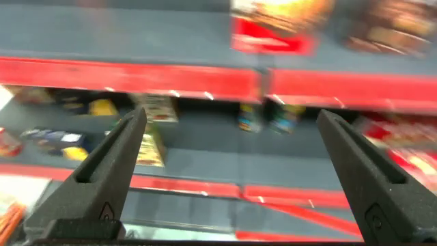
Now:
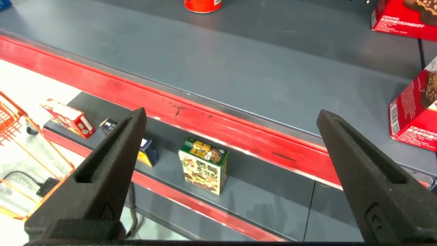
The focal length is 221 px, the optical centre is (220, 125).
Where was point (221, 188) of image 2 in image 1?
[164, 159]
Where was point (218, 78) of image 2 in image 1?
[104, 39]
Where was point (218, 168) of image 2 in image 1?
[150, 137]
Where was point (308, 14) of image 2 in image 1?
out of view
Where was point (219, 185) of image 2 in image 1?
[160, 156]
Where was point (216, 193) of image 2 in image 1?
[159, 164]
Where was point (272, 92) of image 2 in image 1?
[152, 40]
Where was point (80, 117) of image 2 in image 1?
[0, 135]
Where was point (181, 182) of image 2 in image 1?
hidden
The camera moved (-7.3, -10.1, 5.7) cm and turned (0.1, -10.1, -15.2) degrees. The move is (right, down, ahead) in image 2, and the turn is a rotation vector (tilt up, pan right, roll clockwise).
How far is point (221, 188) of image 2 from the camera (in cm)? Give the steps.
Same point in image 1: (164, 159)
Lens distortion: small
Without the rotation = (164, 159) rotated by (-0.1, 10.1, 15.2) degrees = (197, 148)
Parallax in y = 148 - 188 = -40 px
Pixels from centre = 148 - 125 = 23 px
Depth = (focal length * move down - pixels from centre * move ahead) / parallax = (221 * (-10.1) - 23 * 5.7) / (-40) = (-2232.1 - 131.1) / (-40) = -2363.2 / (-40) = 59.1 cm
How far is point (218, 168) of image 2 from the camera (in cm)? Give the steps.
Same point in image 1: (150, 137)
Lens distortion: small
Without the rotation = (150, 137) rotated by (-0.1, 10.1, 15.2) degrees = (190, 124)
Parallax in y = 124 - 168 = -44 px
Pixels from centre = 124 - 125 = -1 px
Depth = (focal length * move down - pixels from centre * move ahead) / parallax = (221 * (-10.1) - (-1) * 5.7) / (-44) = (-2232.1 - (-5.7)) / (-44) = -2226.4 / (-44) = 50.6 cm
